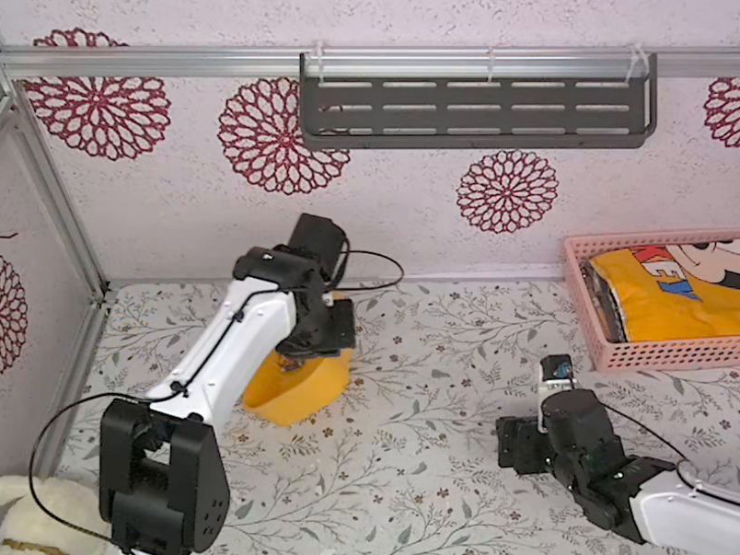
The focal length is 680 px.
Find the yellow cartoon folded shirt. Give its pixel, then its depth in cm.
(687, 291), 112.0 cm
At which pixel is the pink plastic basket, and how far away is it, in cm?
(607, 354), 107.0 cm
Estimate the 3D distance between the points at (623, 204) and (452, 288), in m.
0.326
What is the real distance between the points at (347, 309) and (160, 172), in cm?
46.3
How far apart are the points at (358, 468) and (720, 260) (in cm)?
72.0
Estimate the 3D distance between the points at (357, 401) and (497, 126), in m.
0.459
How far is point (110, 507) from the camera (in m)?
0.578
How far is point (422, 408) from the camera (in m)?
1.075
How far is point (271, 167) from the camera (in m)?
1.106
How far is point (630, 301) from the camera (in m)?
1.103
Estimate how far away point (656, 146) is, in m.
1.094
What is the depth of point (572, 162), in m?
1.113
